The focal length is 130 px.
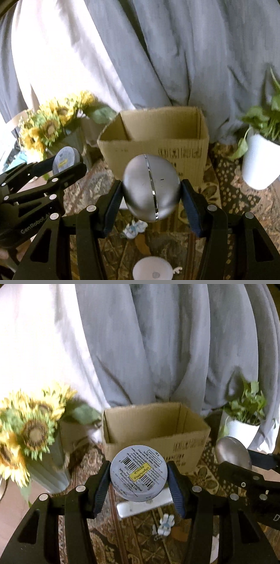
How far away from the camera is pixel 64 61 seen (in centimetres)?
33.6

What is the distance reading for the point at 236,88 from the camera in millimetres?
293

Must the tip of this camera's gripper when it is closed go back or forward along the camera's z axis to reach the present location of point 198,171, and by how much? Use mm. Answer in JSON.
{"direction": "forward", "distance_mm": 134}

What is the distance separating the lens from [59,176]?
11.4 centimetres

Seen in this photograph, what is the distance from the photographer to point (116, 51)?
0.945 feet

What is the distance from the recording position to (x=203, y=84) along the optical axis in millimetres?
258

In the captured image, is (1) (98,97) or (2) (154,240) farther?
(1) (98,97)

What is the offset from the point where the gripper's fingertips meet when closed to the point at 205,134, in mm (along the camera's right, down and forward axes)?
(111, -56, 100)

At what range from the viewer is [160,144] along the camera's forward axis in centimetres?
24.0

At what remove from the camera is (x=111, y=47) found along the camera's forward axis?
0.29 m

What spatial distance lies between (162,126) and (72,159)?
28.7 cm

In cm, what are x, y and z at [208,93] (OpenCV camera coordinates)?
(15.7, -11.2, 26.8)

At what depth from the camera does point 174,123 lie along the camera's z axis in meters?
0.37

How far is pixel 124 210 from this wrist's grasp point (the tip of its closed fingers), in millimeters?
212

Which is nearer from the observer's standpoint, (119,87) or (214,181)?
(214,181)

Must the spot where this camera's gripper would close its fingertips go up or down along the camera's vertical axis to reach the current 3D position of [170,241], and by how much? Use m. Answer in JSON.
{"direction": "down", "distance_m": 0.157}

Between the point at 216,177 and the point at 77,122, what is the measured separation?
16.59 inches

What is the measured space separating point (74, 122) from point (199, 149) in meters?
0.33

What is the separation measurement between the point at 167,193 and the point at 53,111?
1.089 feet

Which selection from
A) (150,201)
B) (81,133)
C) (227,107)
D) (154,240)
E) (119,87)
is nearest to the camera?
(150,201)

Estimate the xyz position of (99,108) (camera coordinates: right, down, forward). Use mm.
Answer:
(-129, -100, 396)

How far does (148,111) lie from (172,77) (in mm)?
115

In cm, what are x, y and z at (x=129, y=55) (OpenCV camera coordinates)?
(-3.0, -20.6, 27.6)

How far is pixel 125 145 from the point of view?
26.3 centimetres

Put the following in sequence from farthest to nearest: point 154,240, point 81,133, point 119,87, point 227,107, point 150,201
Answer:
point 119,87 → point 81,133 → point 227,107 → point 154,240 → point 150,201

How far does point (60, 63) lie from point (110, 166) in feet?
1.28

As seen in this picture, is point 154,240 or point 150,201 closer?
point 150,201
